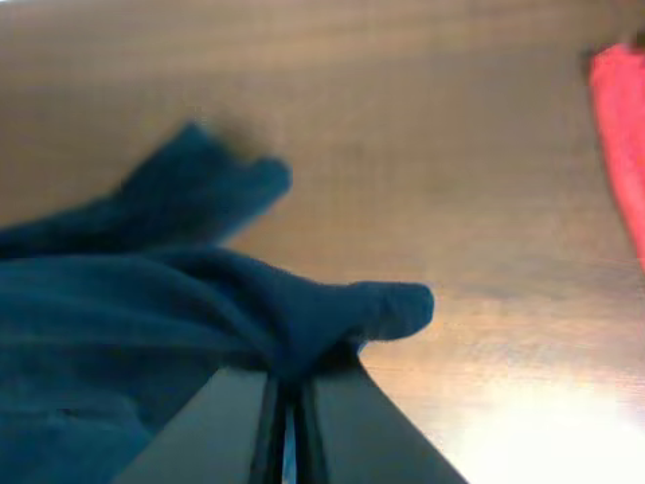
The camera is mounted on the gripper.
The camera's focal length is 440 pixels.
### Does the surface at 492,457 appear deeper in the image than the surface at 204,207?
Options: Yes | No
No

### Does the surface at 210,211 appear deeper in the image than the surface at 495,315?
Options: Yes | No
Yes

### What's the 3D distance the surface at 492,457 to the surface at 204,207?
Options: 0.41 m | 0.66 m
0.41 m

